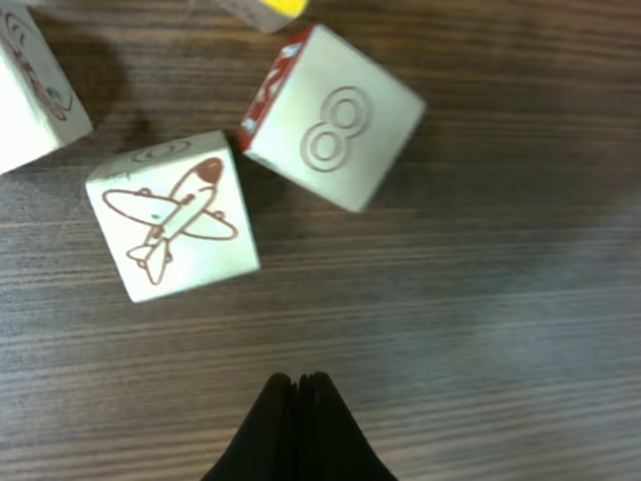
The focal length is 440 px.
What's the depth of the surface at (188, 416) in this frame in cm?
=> 14.8cm.
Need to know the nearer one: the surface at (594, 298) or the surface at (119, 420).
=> The surface at (119, 420).
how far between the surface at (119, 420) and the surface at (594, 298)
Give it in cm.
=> 18.4cm.
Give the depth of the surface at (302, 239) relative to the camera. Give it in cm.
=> 13.5cm.
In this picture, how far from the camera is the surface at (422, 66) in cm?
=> 12.6cm.
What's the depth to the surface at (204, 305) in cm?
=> 13.5cm.
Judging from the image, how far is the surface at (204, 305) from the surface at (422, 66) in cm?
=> 9.7cm.
